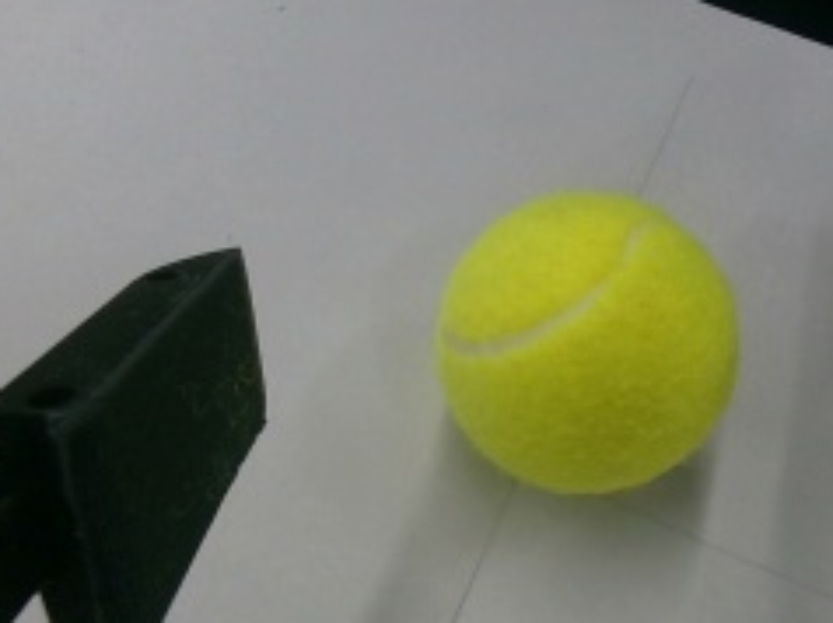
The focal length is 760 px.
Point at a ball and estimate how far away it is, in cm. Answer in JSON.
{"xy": [589, 341], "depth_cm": 14.2}
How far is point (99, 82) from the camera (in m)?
0.244
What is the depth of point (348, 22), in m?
0.287
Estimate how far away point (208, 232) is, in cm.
21.6
